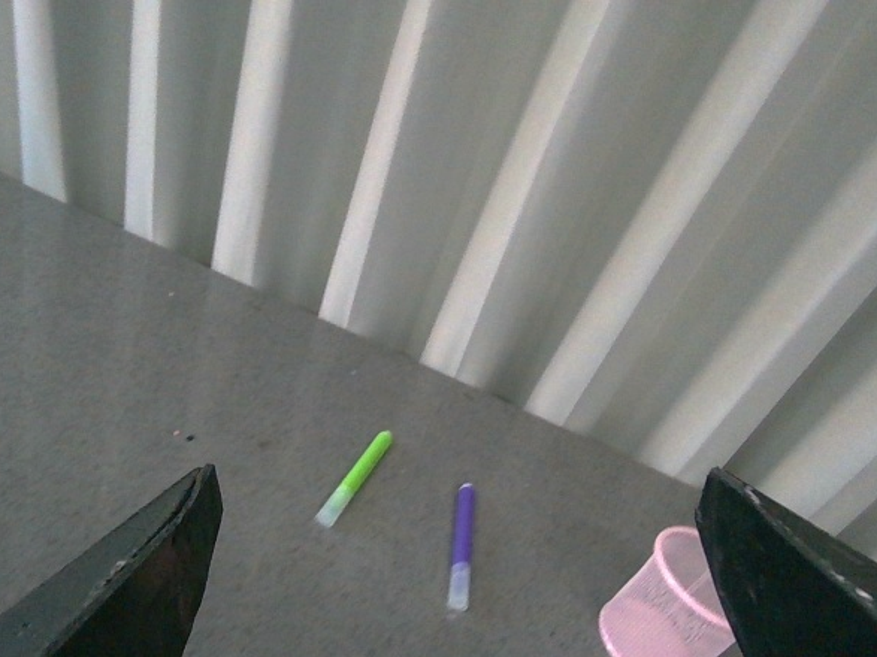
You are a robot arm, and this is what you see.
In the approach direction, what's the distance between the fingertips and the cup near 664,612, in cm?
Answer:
~20.4cm
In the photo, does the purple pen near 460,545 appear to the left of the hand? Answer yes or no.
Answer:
no
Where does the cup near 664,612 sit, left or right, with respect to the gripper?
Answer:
right
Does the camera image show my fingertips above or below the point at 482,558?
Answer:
above
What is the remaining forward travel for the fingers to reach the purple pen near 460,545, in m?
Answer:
~0.286m
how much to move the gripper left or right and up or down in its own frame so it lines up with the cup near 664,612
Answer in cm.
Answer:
right 18.1cm and down 29.9cm
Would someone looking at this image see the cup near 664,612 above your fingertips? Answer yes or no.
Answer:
no
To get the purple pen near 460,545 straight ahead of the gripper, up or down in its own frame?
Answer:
down
